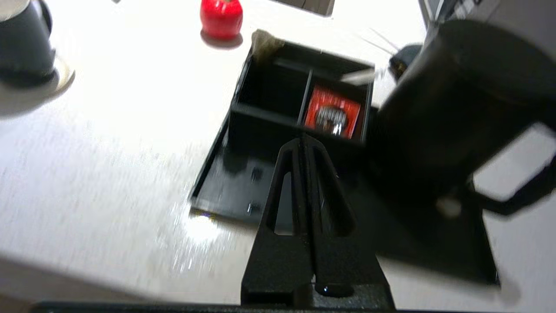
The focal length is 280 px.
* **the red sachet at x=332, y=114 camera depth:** 0.357 meters
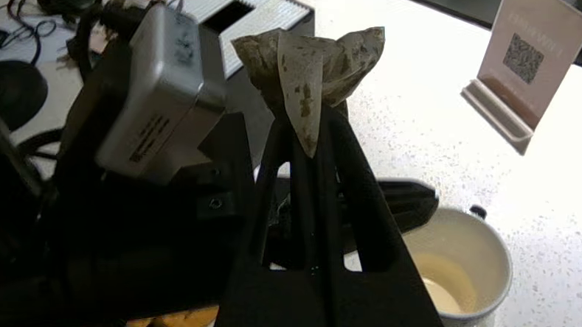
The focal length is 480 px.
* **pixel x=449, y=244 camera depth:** 0.414 meters
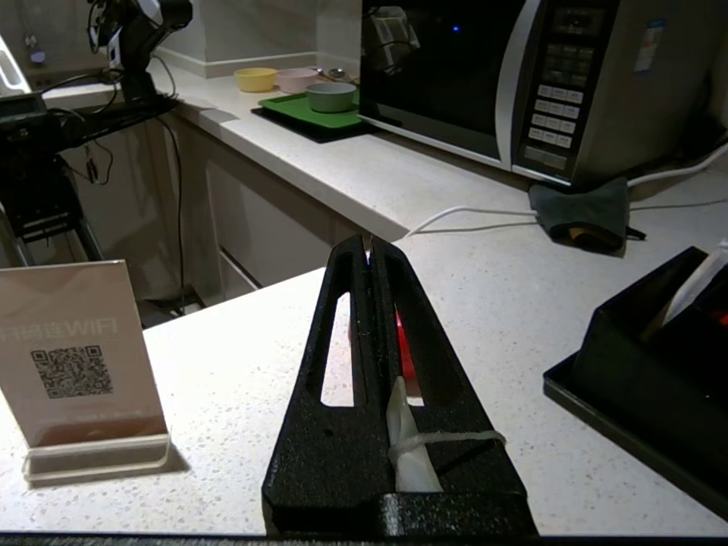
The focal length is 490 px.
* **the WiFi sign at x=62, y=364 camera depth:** 0.309 meters
